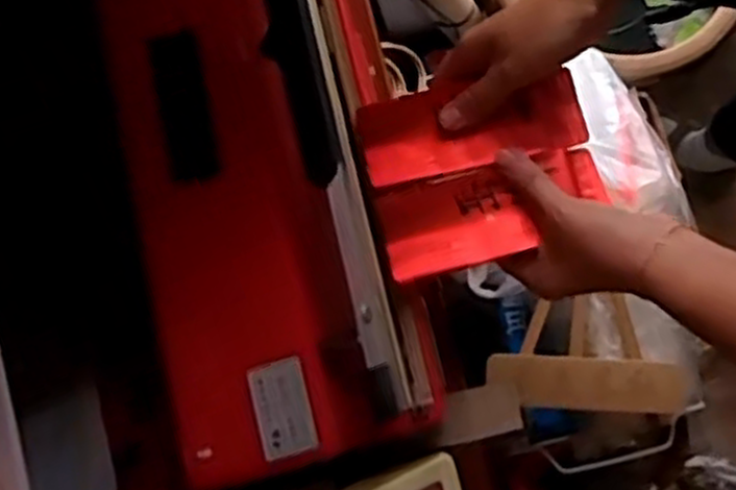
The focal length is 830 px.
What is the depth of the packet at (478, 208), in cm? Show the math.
Edges: (384, 241), (603, 184)
True span ~ 13.6 cm
Apparent span = sqrt((603 - 384)**2 + (241 - 184)**2) = 226 px
Depth = focal length * true span / apparent span = 830 * 13.6 / 226 = 49.9 cm
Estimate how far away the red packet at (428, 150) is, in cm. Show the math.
Edges: (360, 149), (578, 100)
True span ~ 13.7 cm
Apparent span = sqrt((578 - 360)**2 + (149 - 100)**2) = 223 px
Depth = focal length * true span / apparent span = 830 * 13.7 / 223 = 51.0 cm
